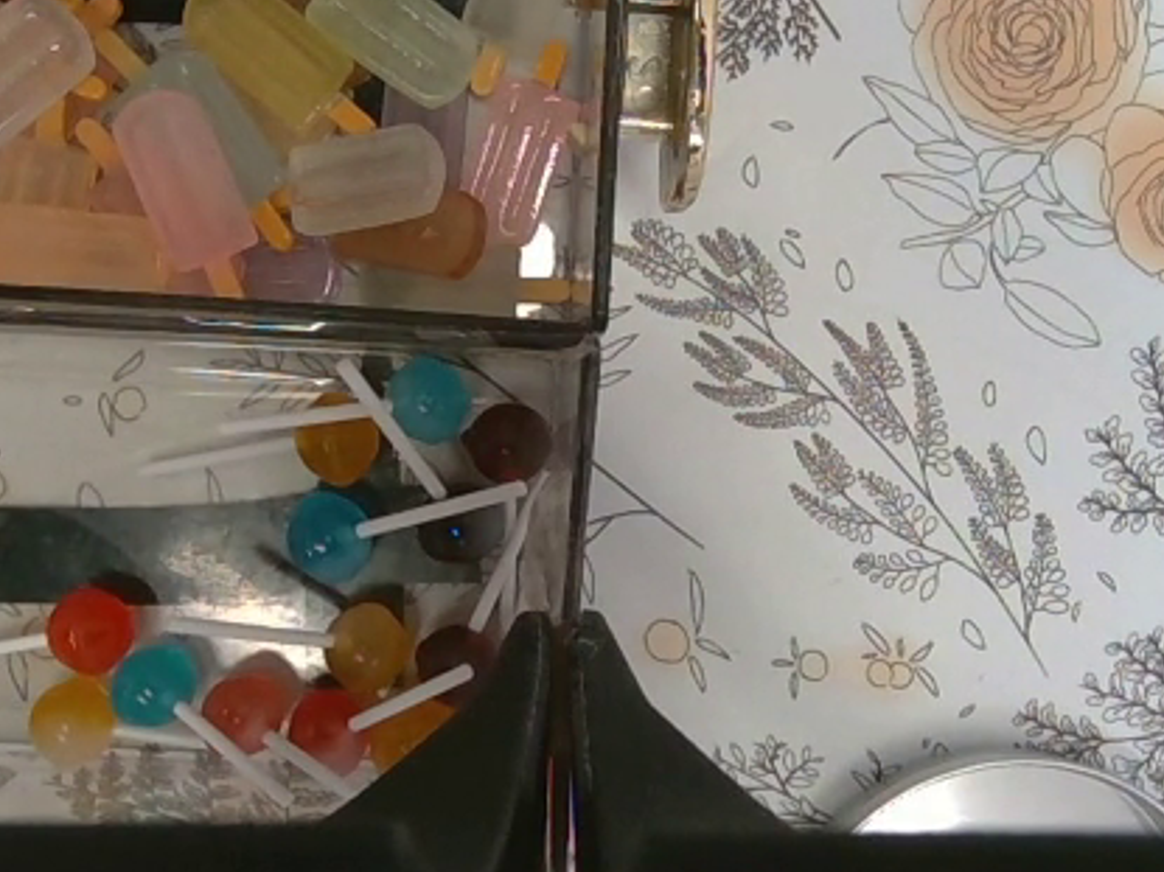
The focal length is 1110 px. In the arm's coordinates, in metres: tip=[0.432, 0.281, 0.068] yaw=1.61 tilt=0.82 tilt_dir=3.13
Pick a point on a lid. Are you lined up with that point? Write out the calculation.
Lid: at (1030, 792)
Going straight down, the gripper lands at: (554, 594)
Gap right in the image ≈ 0.091 m
Gap up in the image ≈ -0.041 m
Image right, in the arm's axes = (cos(yaw), sin(yaw)) = (cos(1.61), sin(1.61)) = (-0.039, 0.999)
Image up, in the arm's axes = (-sin(yaw), cos(yaw)) = (-0.999, -0.039)
Move = gap right × image right + gap up × image up = 0.091 × (-0.039, 0.999) + (-0.041) × (-0.999, -0.039) = (0.037, 0.093) m
Target = tip + move = (0.432, 0.281) + (0.037, 0.093) = (0.469, 0.374) m
Distance to move = √(0.037² + 0.093²) = 0.100 m
Lined up (within 0.02 m)? 0.100 ≥ 0.02, so no
